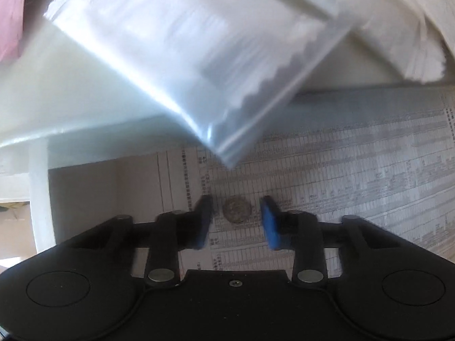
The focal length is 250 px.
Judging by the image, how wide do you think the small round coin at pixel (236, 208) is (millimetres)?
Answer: It measures about 21 millimetres.
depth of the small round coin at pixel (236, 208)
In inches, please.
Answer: The camera is 7 inches from the small round coin at pixel (236, 208).
